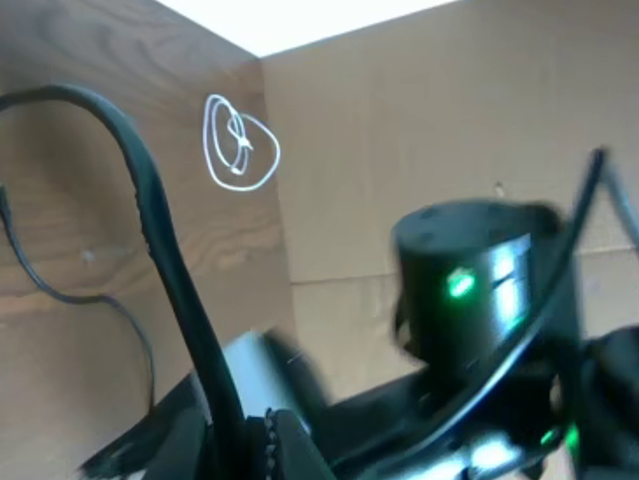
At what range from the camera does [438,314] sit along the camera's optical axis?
0.787 ft

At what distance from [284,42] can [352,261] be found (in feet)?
1.273

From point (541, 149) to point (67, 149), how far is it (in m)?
0.677

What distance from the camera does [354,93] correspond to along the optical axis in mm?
959

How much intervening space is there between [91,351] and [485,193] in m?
0.641

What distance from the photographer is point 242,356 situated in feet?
0.670

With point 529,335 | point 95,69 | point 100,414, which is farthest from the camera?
point 95,69

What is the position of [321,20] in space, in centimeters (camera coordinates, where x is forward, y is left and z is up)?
(89.6, -0.1, 34.3)

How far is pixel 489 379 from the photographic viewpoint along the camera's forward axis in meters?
0.235

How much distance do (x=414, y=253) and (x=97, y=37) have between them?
1.572ft

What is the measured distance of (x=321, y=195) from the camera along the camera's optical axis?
0.993 metres

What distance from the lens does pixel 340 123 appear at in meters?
0.970

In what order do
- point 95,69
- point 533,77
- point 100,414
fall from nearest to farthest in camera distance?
1. point 100,414
2. point 95,69
3. point 533,77

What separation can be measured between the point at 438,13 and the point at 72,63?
1.958ft

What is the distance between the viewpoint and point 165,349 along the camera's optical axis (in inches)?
24.65

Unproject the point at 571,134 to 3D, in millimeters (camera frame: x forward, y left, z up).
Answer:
(873, -358, 153)

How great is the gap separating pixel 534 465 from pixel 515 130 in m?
0.709

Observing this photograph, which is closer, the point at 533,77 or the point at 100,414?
the point at 100,414

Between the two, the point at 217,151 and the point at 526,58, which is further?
the point at 526,58

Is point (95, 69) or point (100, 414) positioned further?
point (95, 69)

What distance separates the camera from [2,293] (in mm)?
415

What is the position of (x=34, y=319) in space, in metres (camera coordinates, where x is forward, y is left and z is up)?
(0.444, 0.236, -0.066)

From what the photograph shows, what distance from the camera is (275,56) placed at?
99.6cm
